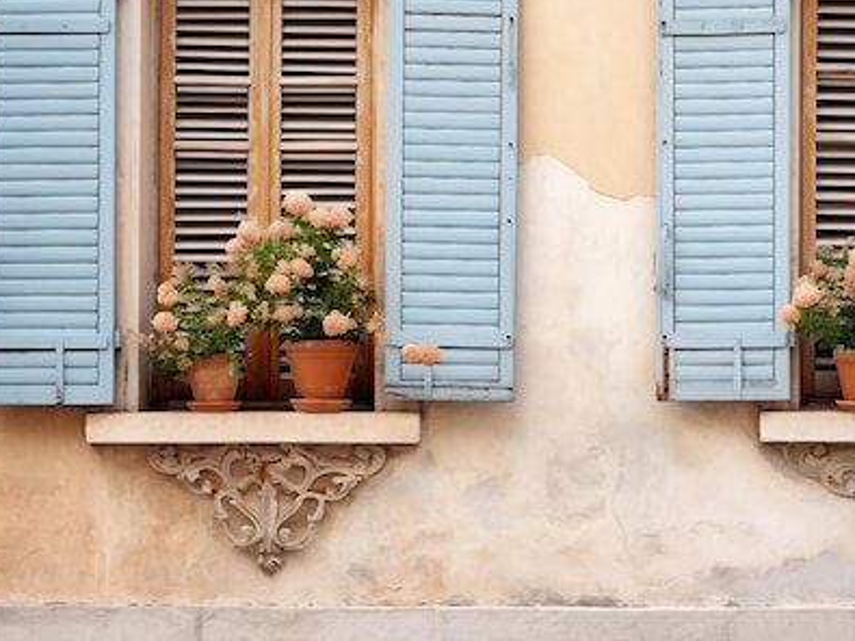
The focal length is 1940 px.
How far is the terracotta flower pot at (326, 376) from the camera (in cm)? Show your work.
Opposite edges: (283, 347), (359, 347)
Real size ≈ 28.4 cm
Size in pixels = 359 - 283 = 76 px
Distance from the camera = focal length * real size / size in pixels = 1940 * 28.4 / 76 = 724.9 cm
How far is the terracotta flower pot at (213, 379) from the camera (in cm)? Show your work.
Opposite edges: (213, 354), (213, 412)
Real size ≈ 21.9 cm
Size in pixels = 412 - 354 = 58 px
Distance from the camera = focal length * real size / size in pixels = 1940 * 21.9 / 58 = 732.5 cm
